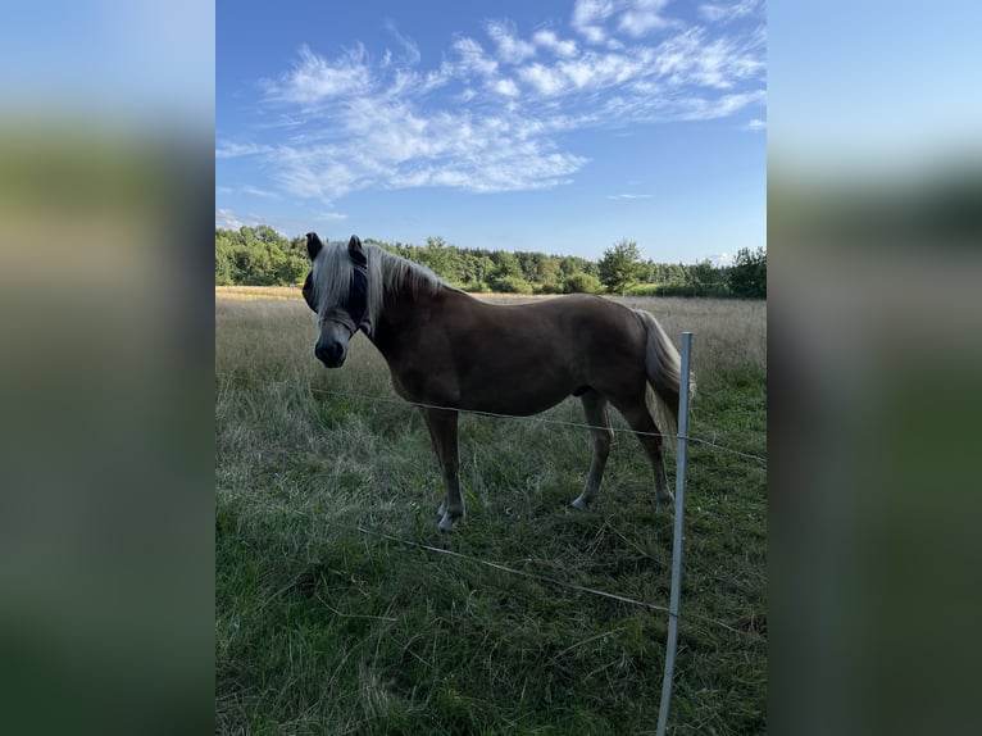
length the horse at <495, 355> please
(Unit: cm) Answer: 190.0
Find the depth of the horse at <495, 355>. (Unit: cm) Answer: 297.2
